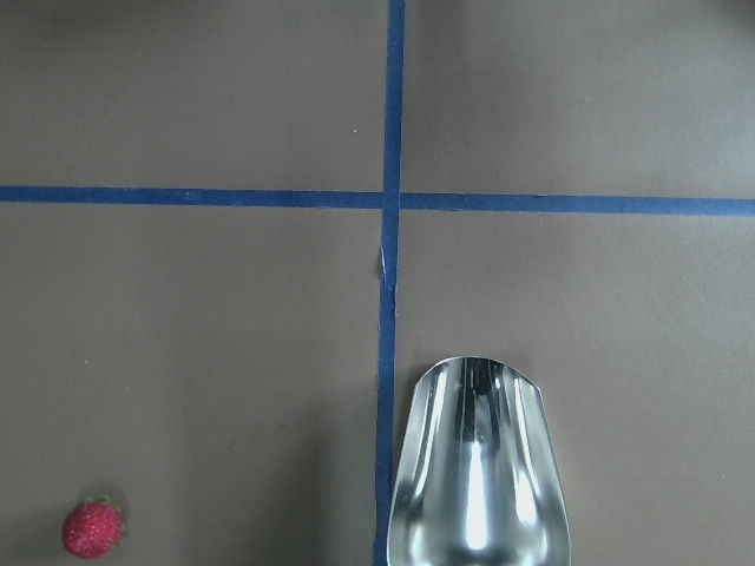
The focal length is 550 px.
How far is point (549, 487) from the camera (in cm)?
30.9
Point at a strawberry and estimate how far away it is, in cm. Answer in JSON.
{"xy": [92, 527], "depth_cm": 30.9}
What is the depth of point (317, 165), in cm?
32.7
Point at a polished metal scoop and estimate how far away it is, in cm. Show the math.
Position in the image: (478, 500)
Edges: (400, 461), (555, 461)
Span in pixels = 555 − 400 = 155 px
Real span ≈ 8.8 cm
Distance from the camera = focal length × real span / span in pixels = 550 × 8.8 / 155 = 31.2 cm
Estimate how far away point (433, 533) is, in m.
0.306
